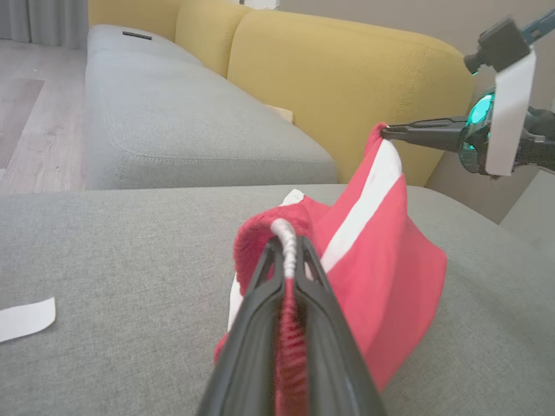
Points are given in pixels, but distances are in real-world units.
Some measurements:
Q: What's the distance between the spot at pixel (326, 150) and the spot at pixel (228, 281)? Answer in a sentence.
A: In the real scene, the spot at pixel (326, 150) and the spot at pixel (228, 281) are separated by 0.708 m, point to point.
Q: I want to know how far the spot at pixel (137, 23) is from the camera. Answer in a sentence.
A: In camera coordinates, the spot at pixel (137, 23) has a depth of 2.294 m.
Q: How far is the spot at pixel (10, 20) from the spot at pixel (435, 95)? Answer in a sentence.
A: A straight line from the spot at pixel (10, 20) to the spot at pixel (435, 95) would be 3.621 m long.
Q: How far from the spot at pixel (83, 62) is the spot at pixel (137, 23)? Answer in a sentence.
A: The distance separating the spot at pixel (137, 23) and the spot at pixel (83, 62) is roughly 0.589 m.
Q: please estimate depth for the spot at pixel (517, 128)
Answer in a sentence.
A: In this image, the depth of the spot at pixel (517, 128) is roughly 0.204 m.
Q: Which one is closer up, the spot at pixel (435, 95) or the spot at pixel (10, 20)? Answer in a sentence.
A: Checking the spot at pixel (435, 95) against the spot at pixel (10, 20), the one with less depth is the spot at pixel (435, 95).
Q: Which of the spot at pixel (83, 62) or the spot at pixel (326, 150) is the shorter distance from the camera? Answer in a sentence.
A: Out of the spot at pixel (83, 62) and the spot at pixel (326, 150), closest to the camera is the spot at pixel (326, 150).
